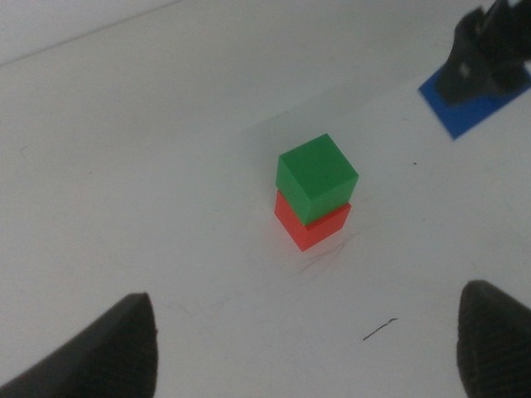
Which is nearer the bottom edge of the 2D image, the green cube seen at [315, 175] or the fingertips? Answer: The fingertips are closer to the bottom edge than the green cube seen at [315, 175].
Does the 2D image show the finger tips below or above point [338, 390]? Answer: The finger tips appear above point [338, 390] in the 2D image.
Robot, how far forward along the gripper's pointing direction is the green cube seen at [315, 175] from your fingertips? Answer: Still 29.0 cm.
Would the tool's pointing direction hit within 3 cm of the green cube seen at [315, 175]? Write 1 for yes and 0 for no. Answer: 0
